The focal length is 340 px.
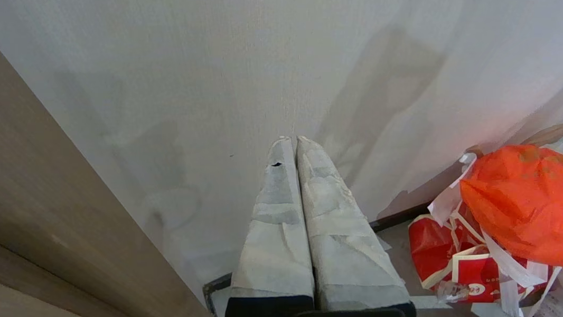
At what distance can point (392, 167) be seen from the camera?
1.915ft

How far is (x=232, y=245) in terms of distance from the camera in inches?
22.96

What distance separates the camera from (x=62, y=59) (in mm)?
238

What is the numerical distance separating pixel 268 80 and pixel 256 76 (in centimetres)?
1.4

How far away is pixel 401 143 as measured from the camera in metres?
0.526

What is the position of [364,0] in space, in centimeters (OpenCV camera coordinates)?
(7.0, -13.6, 30.2)

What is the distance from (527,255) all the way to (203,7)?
1.844 feet

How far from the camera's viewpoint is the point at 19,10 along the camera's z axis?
207mm

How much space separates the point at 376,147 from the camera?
19.92 inches

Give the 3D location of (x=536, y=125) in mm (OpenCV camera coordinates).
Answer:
(476, -61, 669)

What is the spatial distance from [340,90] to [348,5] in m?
0.098

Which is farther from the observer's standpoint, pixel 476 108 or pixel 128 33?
pixel 476 108

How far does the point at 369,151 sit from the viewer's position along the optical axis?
0.511 meters

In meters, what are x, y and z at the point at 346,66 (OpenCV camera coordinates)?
(0.065, -0.093, 0.354)

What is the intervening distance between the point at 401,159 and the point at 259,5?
0.392 metres

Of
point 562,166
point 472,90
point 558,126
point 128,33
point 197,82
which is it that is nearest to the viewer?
point 128,33

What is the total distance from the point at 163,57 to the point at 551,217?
0.557m

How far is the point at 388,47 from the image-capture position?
35.6 centimetres

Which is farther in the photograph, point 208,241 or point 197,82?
point 208,241

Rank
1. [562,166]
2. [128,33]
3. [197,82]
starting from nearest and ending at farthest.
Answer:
[128,33] < [197,82] < [562,166]

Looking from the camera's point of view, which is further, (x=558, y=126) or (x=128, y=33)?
(x=558, y=126)

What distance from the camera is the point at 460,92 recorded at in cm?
47.5

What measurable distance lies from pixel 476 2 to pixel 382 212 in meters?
0.469
